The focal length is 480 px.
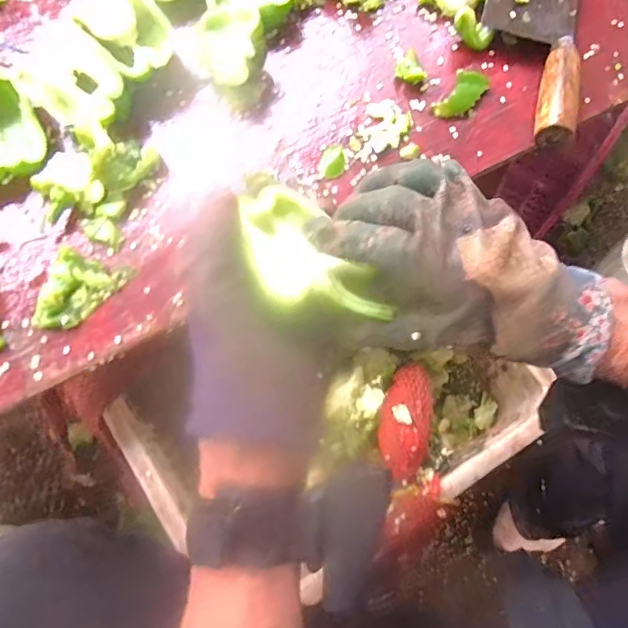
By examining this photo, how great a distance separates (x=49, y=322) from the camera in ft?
1.297

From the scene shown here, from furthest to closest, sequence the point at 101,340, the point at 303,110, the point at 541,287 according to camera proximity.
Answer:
the point at 303,110 → the point at 101,340 → the point at 541,287

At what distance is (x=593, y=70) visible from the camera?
0.411 metres

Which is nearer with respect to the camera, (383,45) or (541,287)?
(541,287)

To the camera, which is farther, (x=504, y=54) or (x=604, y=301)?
(x=504, y=54)

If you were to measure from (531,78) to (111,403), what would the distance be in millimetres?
464

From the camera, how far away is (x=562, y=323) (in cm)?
23.2

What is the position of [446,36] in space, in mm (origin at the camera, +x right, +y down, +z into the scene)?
(122, -249, 437)

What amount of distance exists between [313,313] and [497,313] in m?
0.093

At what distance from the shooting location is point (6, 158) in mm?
430

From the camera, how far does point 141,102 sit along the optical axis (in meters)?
0.451

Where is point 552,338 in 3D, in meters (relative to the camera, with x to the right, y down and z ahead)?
(0.122, 0.013, 0.234)

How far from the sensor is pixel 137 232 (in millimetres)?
418

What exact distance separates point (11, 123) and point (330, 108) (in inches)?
10.73

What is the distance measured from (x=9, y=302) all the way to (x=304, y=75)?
31.3 centimetres

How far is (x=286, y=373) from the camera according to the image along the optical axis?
262mm

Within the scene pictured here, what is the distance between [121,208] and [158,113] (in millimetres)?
97

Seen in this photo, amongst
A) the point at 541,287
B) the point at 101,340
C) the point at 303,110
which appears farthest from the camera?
the point at 303,110

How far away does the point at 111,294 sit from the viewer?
40.3 cm

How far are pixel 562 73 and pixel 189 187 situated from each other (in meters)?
0.319

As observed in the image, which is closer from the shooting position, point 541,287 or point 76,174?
point 541,287

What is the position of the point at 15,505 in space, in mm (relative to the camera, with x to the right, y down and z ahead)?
(-413, 270, 704)

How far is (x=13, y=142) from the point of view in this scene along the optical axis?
0.438m
